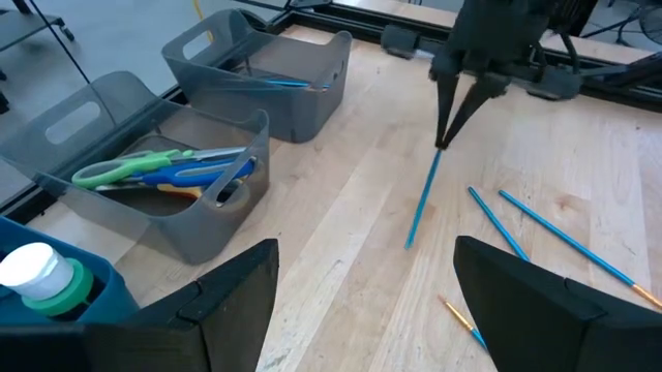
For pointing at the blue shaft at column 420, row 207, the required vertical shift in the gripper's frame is down.
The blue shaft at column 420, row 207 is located 23.6 cm from the end effector's fingertips.
